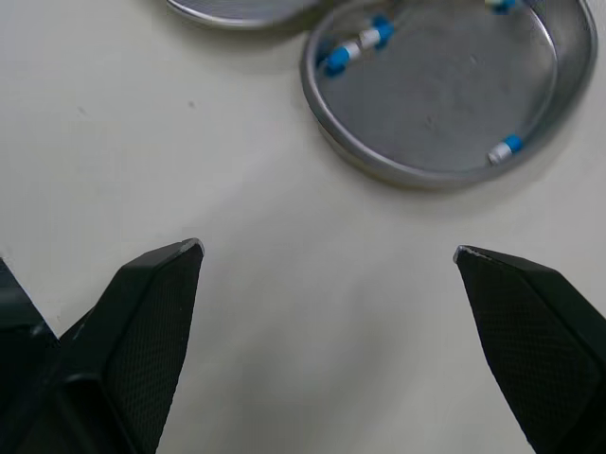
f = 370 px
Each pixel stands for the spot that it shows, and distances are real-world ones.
line length point (556,364) to point (287,368):
9.5 centimetres.
camera-to-point (520,84) distance:
20.1 centimetres.
point (589,319) compared to point (287,368), nearer:
Point (589,319).
point (278,323) depth value:
14.4 centimetres.
line length point (589,319) to point (564,378):
1.1 centimetres.
